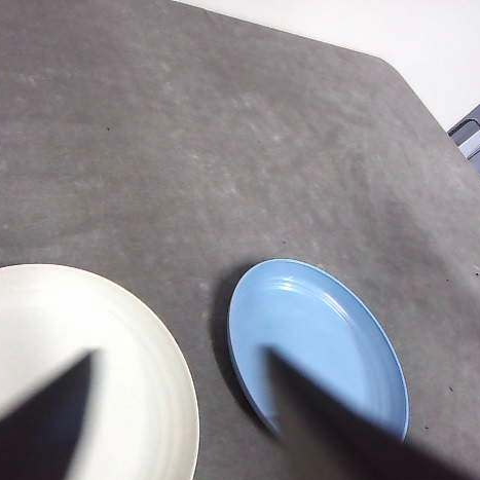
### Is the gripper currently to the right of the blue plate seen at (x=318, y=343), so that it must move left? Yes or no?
no

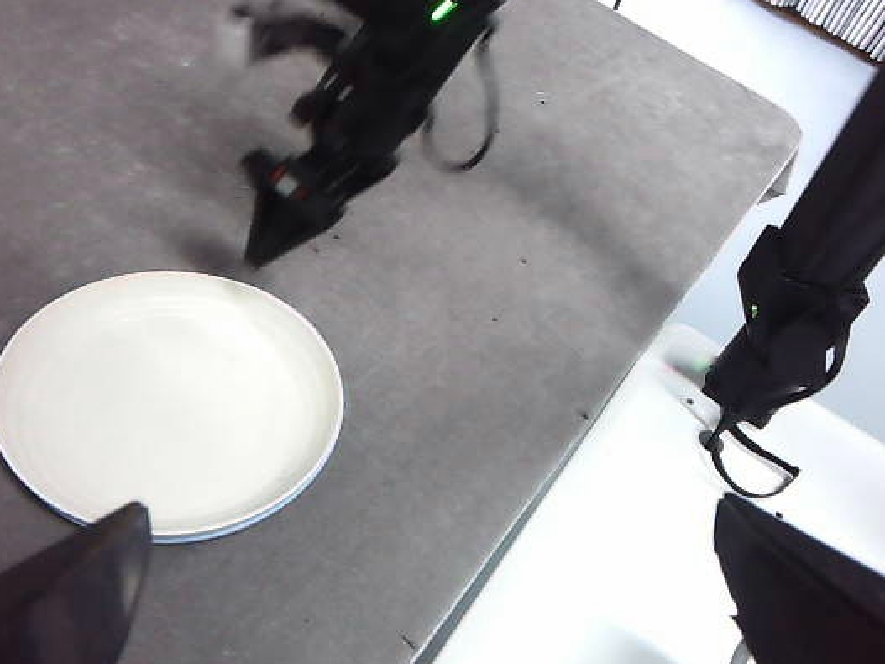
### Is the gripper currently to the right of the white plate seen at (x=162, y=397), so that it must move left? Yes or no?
yes

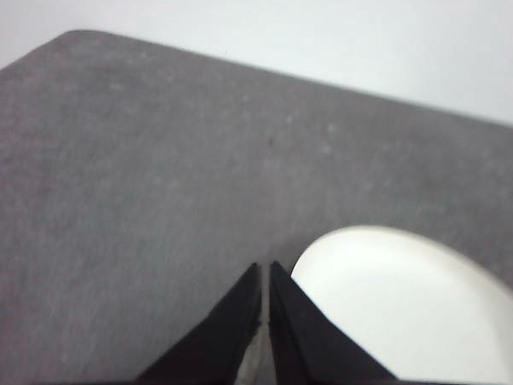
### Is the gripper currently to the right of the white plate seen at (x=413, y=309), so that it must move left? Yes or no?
no

